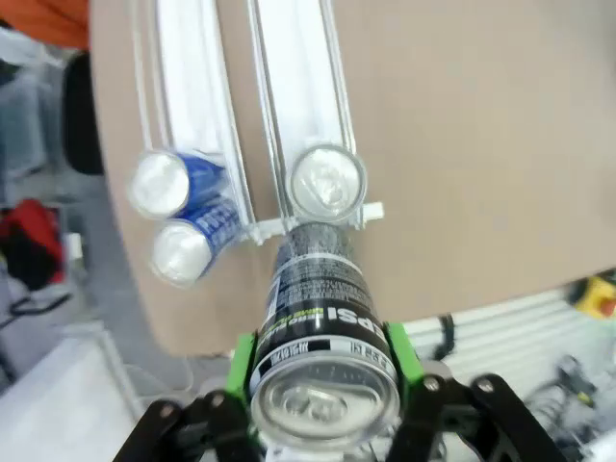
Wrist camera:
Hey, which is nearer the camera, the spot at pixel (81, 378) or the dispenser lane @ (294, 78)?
The dispenser lane @ (294, 78) is closest.

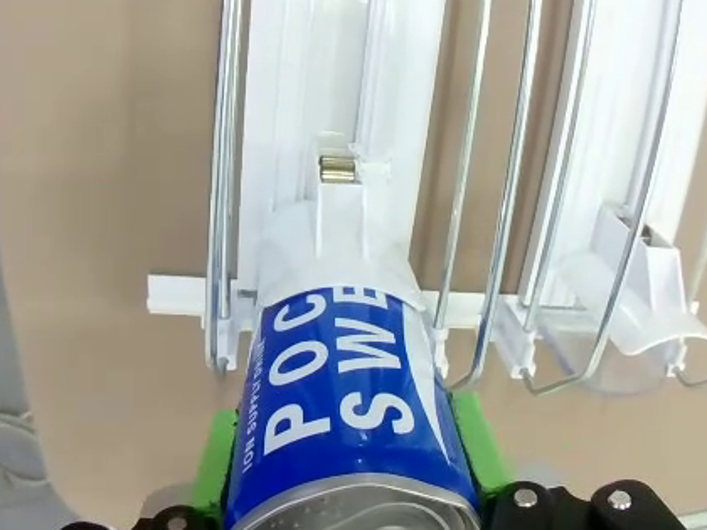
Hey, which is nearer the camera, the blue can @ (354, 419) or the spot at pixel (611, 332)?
The blue can @ (354, 419) is closest.

